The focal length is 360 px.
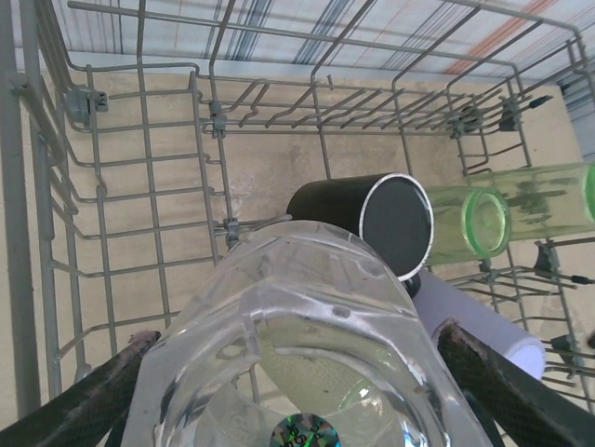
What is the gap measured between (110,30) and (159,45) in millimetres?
49

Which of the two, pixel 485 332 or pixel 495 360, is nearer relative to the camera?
pixel 495 360

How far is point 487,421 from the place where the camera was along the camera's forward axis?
0.07m

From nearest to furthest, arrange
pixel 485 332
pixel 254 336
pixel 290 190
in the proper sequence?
pixel 254 336 < pixel 485 332 < pixel 290 190

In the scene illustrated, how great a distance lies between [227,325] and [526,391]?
2.27 inches

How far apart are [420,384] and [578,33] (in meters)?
0.48

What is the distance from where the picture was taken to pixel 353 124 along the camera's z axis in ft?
1.45

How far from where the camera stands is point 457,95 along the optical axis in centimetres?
50.8

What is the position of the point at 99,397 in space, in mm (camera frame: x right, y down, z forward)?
(-38, 35, 71)

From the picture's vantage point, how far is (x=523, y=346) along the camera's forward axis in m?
0.26

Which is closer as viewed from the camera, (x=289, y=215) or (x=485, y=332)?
(x=485, y=332)

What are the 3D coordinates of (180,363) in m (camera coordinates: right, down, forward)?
(-0.023, 0.029, 0.073)

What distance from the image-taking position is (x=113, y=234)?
0.31m

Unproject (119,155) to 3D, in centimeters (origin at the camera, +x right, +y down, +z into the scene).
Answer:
(-16.0, -6.0, 33.2)

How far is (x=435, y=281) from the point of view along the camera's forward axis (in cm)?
33.1

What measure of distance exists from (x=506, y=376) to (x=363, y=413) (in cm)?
3.1

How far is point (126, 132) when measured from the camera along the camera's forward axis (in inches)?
13.34

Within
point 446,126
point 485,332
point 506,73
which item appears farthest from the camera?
point 506,73

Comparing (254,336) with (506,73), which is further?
(506,73)

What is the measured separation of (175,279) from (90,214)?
92 millimetres

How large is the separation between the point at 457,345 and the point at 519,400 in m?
0.02

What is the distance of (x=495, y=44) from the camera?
511 mm

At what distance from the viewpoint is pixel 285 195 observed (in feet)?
1.28
